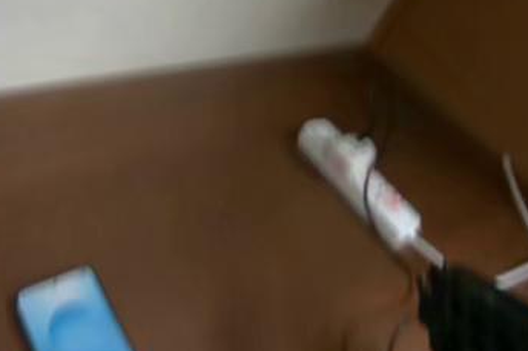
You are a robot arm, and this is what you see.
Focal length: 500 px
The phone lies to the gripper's left.
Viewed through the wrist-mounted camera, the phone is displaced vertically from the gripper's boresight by 30 cm down.
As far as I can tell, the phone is 43 cm from the camera.
